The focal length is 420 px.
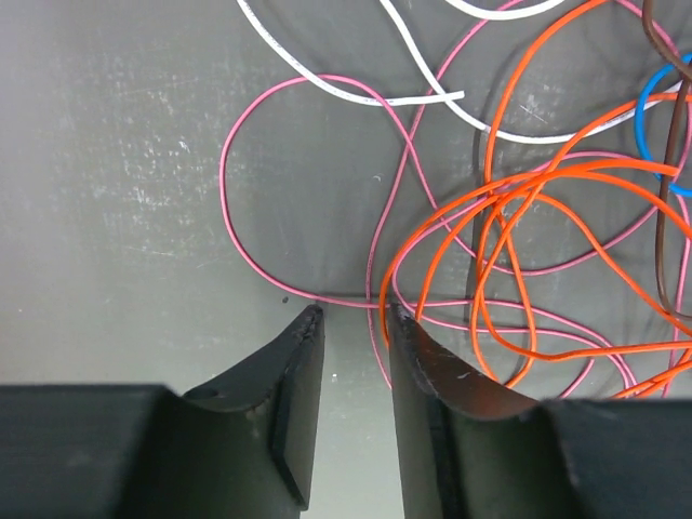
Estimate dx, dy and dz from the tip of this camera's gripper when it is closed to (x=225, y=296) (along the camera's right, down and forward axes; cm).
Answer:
(-4.6, -0.6, 0.1)

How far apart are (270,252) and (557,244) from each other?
9.5 cm

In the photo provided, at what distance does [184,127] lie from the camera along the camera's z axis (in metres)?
0.13

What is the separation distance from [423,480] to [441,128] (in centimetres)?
9.6

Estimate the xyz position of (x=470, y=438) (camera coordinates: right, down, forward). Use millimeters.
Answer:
(13, 20, 47)

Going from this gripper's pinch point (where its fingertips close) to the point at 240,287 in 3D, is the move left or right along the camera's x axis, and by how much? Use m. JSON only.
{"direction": "left", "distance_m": 0.040}

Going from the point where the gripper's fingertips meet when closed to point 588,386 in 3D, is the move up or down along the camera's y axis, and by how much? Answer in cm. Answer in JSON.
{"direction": "down", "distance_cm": 2.9}

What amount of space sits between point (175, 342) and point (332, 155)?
9.2cm

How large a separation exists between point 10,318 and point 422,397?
16.4 cm

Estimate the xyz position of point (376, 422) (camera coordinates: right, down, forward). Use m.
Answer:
(0.010, 0.066, 0.170)

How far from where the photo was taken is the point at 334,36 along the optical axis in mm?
117

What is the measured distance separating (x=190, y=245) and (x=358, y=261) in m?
0.06

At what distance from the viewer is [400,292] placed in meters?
0.15

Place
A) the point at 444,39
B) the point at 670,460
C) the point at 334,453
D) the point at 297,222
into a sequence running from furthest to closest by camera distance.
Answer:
1. the point at 334,453
2. the point at 297,222
3. the point at 444,39
4. the point at 670,460

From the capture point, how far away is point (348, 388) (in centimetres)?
16.4

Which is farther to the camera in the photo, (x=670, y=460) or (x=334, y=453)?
(x=334, y=453)

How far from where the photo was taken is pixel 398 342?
0.362 feet

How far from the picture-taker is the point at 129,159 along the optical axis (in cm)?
13.2

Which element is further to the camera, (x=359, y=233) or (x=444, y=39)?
(x=359, y=233)

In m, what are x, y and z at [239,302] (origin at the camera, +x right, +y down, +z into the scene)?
(-0.040, 0.015, 0.151)

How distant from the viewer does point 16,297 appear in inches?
6.03

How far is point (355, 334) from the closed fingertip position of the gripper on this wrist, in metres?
0.01

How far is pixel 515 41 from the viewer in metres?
0.12

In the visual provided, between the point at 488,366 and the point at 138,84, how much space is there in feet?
0.49

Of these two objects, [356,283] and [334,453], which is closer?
[356,283]

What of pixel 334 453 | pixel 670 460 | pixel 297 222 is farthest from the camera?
pixel 334 453

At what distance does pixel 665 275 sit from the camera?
0.14 m
